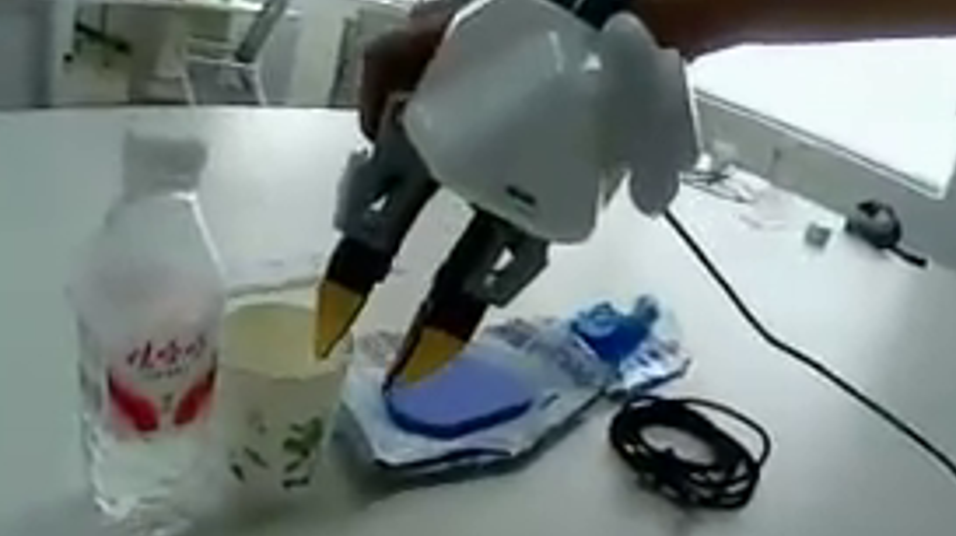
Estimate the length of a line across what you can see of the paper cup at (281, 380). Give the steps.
True span ≈ 9.4 cm
Edge pixels: (272, 496), (288, 304)
Span in pixels = √((288 − 272)² + (496 − 304)²) = 193 px
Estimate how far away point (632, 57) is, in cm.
20.3
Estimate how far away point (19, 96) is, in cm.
94.4
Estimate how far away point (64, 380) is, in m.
0.382
